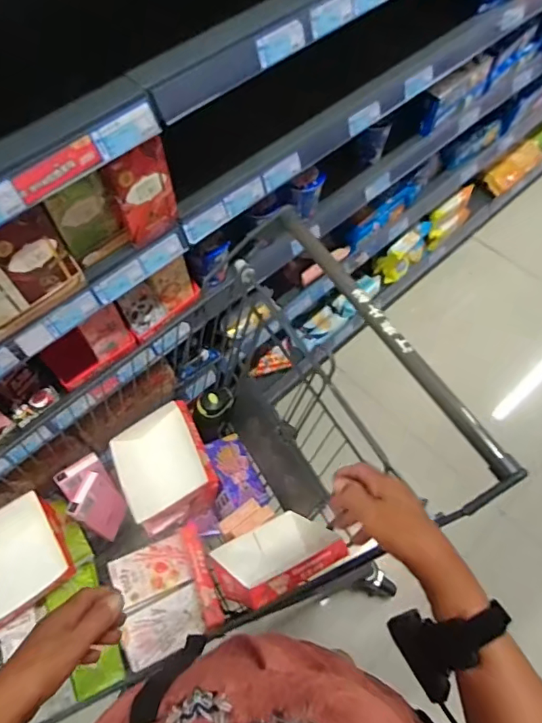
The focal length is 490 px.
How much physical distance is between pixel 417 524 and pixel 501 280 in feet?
6.890

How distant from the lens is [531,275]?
223.6 centimetres

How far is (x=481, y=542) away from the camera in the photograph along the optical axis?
1.454 m

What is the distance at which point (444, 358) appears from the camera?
2435 mm

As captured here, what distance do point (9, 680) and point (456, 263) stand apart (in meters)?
2.306

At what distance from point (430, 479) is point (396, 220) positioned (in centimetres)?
77.9

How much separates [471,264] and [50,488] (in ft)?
6.683

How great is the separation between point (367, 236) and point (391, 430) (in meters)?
0.671

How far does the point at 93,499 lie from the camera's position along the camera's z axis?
90.8cm

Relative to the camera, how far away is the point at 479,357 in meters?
2.390

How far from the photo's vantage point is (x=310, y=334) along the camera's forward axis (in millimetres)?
1488

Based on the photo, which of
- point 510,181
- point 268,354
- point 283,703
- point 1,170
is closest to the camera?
point 283,703

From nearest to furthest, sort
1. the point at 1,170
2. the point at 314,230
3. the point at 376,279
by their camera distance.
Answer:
the point at 1,170 → the point at 314,230 → the point at 376,279

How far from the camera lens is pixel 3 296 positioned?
642 mm

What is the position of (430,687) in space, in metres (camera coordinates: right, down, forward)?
(0.138, 0.282, 0.438)

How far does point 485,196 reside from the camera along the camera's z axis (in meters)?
1.726

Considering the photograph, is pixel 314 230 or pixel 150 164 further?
pixel 314 230

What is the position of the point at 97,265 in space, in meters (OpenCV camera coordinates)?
(-0.265, -0.146, 0.737)

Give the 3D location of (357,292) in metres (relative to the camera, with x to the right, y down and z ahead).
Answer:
(0.124, -0.100, 0.708)

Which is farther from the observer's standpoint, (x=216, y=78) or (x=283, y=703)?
(x=216, y=78)

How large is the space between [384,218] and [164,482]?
880 millimetres

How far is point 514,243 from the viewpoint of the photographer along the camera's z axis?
2250mm

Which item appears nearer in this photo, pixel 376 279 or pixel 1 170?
pixel 1 170
